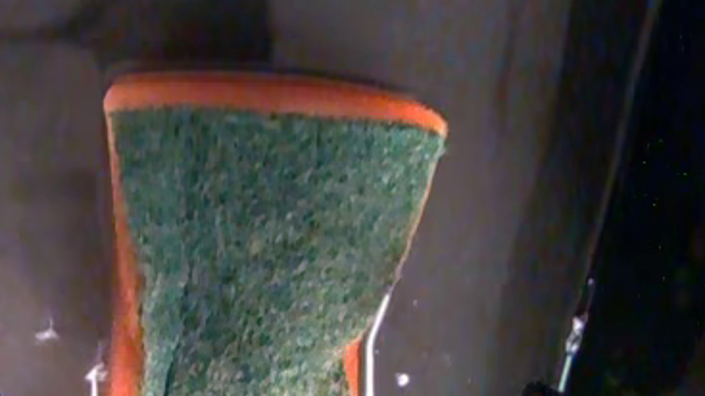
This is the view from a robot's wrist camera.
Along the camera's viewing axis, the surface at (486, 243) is 0.133 meters out.
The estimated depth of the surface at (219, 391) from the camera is 0.097 meters.
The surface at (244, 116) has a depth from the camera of 0.088 meters.
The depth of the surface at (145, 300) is 0.094 meters.
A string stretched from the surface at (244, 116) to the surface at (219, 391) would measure 0.044 meters.
